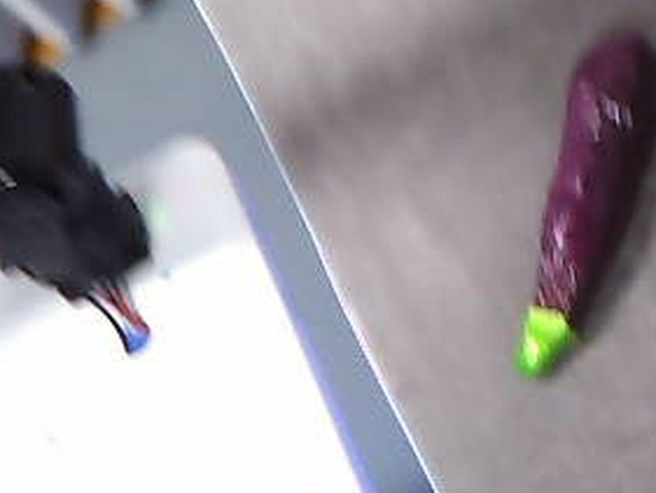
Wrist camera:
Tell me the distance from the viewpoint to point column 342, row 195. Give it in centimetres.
The camera is 55.6 cm from point column 342, row 195.
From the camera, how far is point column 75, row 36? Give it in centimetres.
Around 182.0 cm.
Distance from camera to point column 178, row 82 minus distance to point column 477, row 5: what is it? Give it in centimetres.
Point column 178, row 82 is farther by 114.8 cm.
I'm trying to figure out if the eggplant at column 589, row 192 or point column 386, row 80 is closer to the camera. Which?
The eggplant at column 589, row 192 is closest.
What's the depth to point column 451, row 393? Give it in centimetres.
The depth is 48.8 cm.
